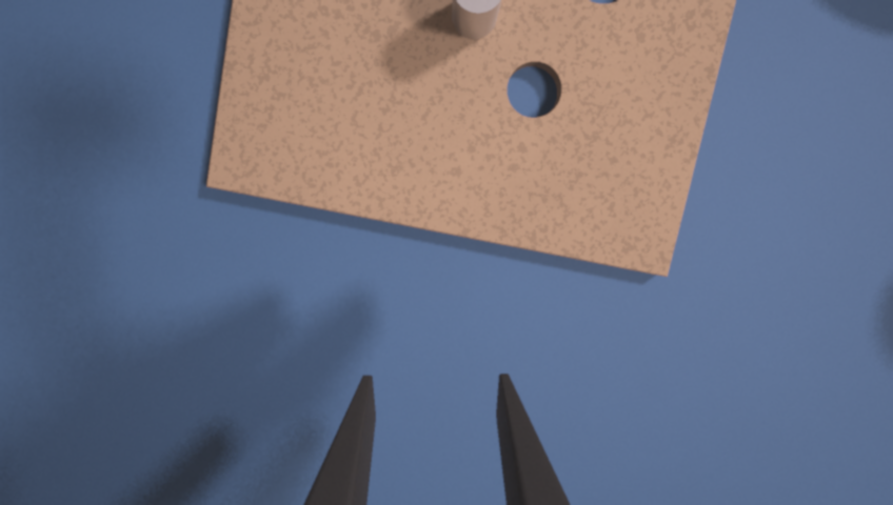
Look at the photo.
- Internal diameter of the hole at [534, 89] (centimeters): 2 centimetres
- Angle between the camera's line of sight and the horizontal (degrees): 83 deg
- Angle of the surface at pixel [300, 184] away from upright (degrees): 90 deg
